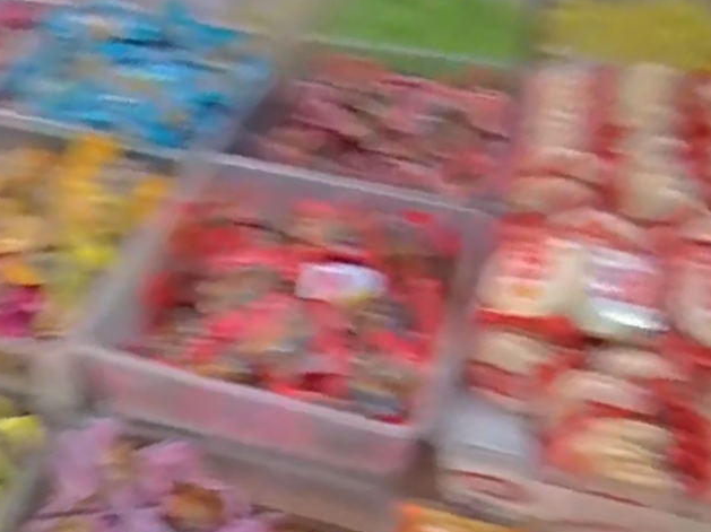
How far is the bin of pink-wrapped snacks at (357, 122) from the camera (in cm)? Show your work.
Edges: (266, 94), (511, 144)
Real span ≈ 27.8 cm
Span in pixels = sqrt((511 - 266)^2 + (144 - 94)^2) = 250 px
Focal length ≈ 820 px
Distance from the camera = focal length * real span / span in pixels = 820 * 27.8 / 250 = 91.2 cm
